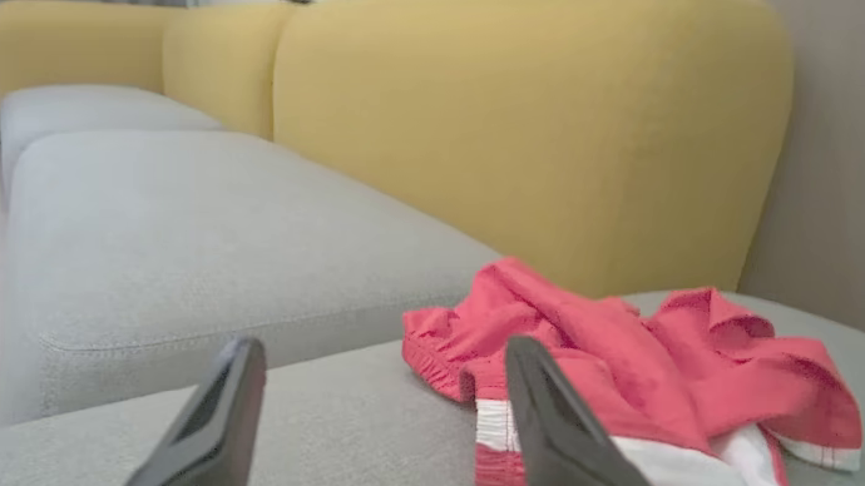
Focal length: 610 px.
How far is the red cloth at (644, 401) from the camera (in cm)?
32.4
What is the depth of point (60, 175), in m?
0.96
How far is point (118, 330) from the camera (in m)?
0.51
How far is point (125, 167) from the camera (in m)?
0.99
